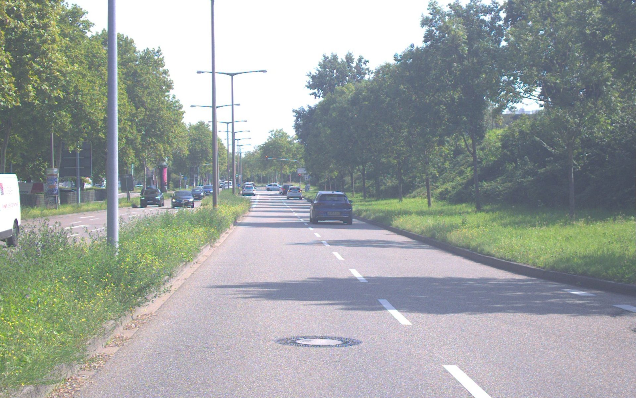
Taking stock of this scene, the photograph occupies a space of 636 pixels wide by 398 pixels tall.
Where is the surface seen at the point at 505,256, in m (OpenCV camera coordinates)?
(3.98, 1.27, 23.84)

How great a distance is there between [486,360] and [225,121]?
4133cm

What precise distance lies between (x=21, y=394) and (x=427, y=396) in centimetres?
295

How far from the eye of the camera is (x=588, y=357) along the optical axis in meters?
10.6

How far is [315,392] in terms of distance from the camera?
848 cm

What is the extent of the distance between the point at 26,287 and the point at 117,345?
138cm

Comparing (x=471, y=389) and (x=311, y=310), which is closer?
(x=471, y=389)

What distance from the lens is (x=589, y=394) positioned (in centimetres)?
860

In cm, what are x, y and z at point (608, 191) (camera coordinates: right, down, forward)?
(1019, -11, 3955)

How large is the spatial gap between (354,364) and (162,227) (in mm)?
18727

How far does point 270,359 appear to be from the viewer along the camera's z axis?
10.2 m

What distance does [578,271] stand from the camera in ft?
63.7

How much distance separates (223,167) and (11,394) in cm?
4369

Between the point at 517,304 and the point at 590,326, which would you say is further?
the point at 517,304

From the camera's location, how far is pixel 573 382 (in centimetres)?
906

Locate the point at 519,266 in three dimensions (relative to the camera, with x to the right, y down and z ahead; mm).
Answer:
(3957, 1385, 22042)

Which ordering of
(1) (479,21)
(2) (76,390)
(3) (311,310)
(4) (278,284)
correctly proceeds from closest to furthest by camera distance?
(2) (76,390) < (3) (311,310) < (4) (278,284) < (1) (479,21)

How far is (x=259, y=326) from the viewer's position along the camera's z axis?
12607mm

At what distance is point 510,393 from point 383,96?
5669cm

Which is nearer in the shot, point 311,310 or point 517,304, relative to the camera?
point 311,310

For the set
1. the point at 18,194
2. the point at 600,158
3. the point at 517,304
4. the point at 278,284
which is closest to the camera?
the point at 517,304

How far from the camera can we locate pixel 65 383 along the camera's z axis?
7987 millimetres

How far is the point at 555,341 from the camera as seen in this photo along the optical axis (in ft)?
38.5
